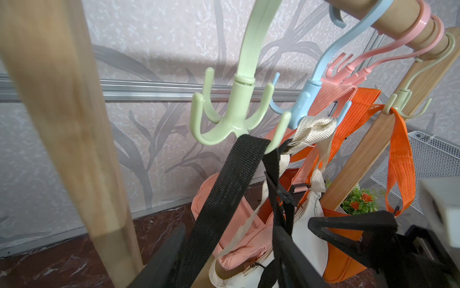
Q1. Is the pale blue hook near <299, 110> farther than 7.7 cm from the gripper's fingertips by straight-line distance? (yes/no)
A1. yes

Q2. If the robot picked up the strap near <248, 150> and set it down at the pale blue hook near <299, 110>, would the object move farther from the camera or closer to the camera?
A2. farther

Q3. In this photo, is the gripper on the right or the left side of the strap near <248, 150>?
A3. left

